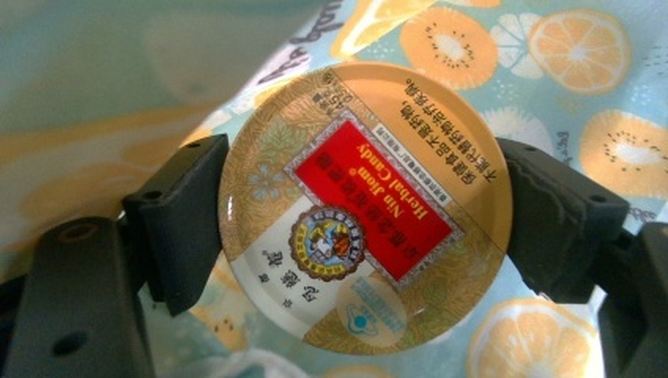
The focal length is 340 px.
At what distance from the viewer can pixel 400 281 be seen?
7.7cm

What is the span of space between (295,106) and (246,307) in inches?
2.97

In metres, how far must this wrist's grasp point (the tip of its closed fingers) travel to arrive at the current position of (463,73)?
0.09

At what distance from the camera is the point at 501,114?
0.505 feet

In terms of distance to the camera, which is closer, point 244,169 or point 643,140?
point 244,169

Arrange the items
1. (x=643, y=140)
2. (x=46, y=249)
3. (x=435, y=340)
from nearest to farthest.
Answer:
1. (x=46, y=249)
2. (x=435, y=340)
3. (x=643, y=140)

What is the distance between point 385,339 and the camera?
0.255ft

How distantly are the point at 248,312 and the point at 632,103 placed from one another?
0.637 feet

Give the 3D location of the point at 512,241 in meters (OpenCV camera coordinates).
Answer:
(0.042, 0.012, 0.081)

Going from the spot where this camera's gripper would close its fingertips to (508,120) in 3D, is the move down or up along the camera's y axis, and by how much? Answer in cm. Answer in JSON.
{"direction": "up", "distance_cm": 2.6}

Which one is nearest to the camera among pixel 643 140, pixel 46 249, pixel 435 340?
pixel 46 249

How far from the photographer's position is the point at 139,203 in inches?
2.57

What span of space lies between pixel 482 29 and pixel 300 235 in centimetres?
15.3

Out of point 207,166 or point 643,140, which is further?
point 643,140

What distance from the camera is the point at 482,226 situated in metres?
0.08

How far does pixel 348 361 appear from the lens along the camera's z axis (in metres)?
0.12

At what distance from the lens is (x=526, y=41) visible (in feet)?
0.55

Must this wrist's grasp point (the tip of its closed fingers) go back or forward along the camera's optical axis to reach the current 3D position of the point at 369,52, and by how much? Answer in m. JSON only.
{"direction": "forward", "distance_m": 0.050}

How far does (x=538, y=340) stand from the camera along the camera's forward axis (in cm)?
12.3

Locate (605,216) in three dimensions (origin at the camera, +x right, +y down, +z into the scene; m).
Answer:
(0.050, 0.005, 0.062)

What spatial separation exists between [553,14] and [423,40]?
7.3 centimetres

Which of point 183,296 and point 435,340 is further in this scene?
point 435,340

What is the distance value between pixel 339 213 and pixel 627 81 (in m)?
0.17

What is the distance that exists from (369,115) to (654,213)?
143 millimetres

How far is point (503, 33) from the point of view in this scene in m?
0.17

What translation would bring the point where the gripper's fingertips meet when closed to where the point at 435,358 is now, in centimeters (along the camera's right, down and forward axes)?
(3.1, 6.4, 1.1)

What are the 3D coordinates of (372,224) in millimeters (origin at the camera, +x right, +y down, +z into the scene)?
(9, 8, 76)
